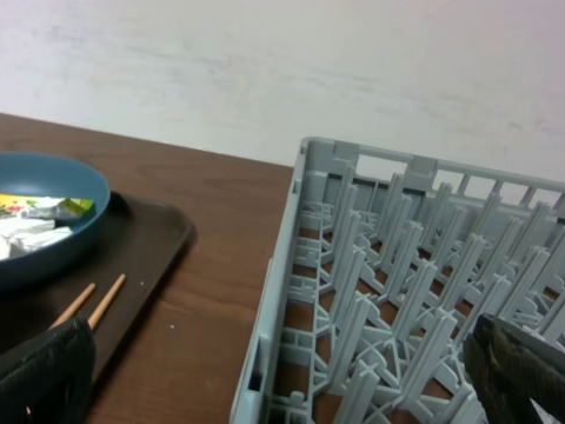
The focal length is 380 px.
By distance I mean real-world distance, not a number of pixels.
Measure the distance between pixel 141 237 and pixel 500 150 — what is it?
51.9 centimetres

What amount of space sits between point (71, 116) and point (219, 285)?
0.450 meters

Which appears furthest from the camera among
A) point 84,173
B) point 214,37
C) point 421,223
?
point 214,37

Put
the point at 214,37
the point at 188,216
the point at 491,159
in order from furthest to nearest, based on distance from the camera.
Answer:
1. the point at 491,159
2. the point at 214,37
3. the point at 188,216

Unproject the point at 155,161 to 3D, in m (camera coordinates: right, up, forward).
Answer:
(-0.187, 0.074, 0.561)

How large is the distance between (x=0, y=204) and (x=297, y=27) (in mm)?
418

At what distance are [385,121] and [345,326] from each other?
0.399 meters

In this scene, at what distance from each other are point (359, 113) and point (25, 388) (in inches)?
21.84

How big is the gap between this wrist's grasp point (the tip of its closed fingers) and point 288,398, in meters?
0.179

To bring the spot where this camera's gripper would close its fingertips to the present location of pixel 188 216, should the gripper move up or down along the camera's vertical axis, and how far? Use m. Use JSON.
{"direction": "up", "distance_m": 0.030}

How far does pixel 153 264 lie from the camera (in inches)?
14.44

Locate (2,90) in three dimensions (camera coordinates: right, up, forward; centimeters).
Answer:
(-45.8, 20.0, 60.9)

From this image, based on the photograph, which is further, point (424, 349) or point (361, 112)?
point (361, 112)

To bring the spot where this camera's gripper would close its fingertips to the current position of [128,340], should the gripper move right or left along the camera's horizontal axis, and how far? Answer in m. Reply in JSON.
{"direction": "left", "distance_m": 0.115}

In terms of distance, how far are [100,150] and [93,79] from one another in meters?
0.117

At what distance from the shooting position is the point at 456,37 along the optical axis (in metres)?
0.511

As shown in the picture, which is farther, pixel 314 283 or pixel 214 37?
pixel 214 37

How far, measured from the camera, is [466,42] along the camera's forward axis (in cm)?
51.2

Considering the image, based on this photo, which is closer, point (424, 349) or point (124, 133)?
point (424, 349)

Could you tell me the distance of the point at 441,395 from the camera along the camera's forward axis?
282 millimetres

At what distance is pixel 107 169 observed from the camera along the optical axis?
51.8cm

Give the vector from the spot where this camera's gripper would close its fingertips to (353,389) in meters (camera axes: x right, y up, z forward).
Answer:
(0.038, -0.055, 0.099)

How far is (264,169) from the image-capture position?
60.0 centimetres

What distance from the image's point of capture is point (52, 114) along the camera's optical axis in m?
0.620

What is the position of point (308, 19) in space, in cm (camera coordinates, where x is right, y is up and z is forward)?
(3.6, 26.2, 51.7)

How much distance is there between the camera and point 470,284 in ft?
1.264

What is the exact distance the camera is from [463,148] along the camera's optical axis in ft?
1.897
